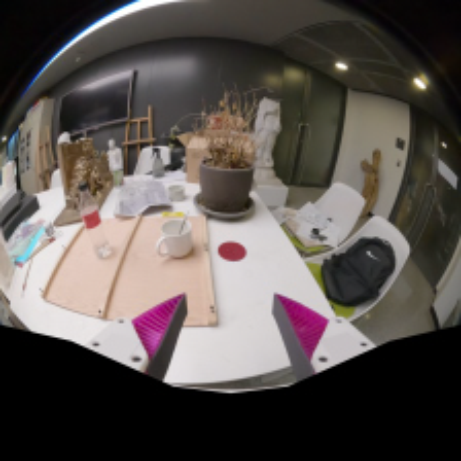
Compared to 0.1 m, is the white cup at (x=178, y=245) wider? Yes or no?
no

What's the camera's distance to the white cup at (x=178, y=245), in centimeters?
47.7 cm

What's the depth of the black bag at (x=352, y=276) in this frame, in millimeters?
738 mm

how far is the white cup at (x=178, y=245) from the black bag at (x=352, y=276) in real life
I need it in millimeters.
832 mm

